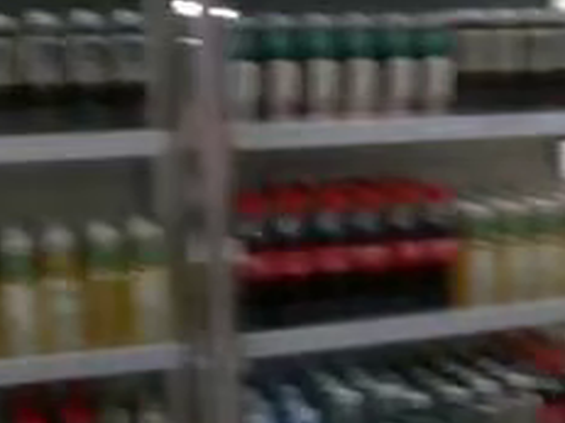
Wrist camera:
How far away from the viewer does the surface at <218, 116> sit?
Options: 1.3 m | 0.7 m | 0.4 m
1.3 m

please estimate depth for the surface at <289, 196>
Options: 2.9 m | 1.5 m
1.5 m

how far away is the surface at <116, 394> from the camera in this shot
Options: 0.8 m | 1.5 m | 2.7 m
1.5 m

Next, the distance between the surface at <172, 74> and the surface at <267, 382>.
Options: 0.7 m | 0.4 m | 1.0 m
0.7 m

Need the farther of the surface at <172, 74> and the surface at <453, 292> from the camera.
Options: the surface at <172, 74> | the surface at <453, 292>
the surface at <453, 292>

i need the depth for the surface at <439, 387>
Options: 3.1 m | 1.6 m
1.6 m

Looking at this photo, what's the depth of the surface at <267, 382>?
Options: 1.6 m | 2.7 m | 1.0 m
1.6 m

